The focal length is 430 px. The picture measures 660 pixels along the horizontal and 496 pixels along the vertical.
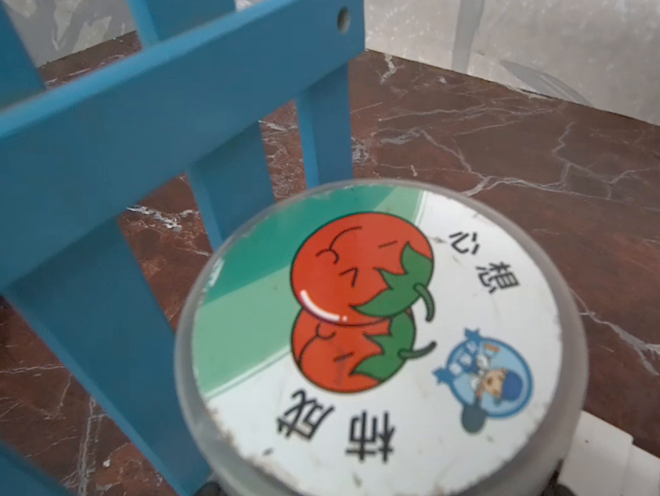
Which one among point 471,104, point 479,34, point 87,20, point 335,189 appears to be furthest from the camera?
point 87,20

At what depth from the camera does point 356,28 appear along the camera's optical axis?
0.392 ft

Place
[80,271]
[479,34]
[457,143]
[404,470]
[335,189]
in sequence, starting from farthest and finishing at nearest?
1. [479,34]
2. [457,143]
3. [335,189]
4. [80,271]
5. [404,470]

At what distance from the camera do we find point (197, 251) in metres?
0.26

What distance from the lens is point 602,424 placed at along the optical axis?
0.15 m

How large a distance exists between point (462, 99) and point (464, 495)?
355 millimetres

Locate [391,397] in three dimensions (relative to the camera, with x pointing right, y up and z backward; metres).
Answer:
(0.011, -0.024, -0.074)

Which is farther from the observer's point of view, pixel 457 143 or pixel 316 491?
pixel 457 143

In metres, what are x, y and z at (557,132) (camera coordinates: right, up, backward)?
(0.181, 0.085, -0.322)

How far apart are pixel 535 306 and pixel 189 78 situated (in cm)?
7.9

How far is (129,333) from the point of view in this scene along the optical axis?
0.10 meters

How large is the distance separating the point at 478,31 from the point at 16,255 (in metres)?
0.44

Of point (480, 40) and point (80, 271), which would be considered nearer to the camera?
point (80, 271)

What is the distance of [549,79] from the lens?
1.277 feet

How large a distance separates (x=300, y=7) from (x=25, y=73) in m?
0.06

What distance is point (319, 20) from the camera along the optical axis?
0.11 metres

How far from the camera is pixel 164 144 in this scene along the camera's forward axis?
3.39 inches

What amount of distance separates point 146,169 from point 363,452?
0.06 meters

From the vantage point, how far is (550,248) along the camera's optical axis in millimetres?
240

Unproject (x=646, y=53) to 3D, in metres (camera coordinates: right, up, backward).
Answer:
(0.265, 0.151, -0.330)

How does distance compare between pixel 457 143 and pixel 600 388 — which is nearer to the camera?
pixel 600 388

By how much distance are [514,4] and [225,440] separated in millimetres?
427

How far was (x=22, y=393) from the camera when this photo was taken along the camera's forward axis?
210mm
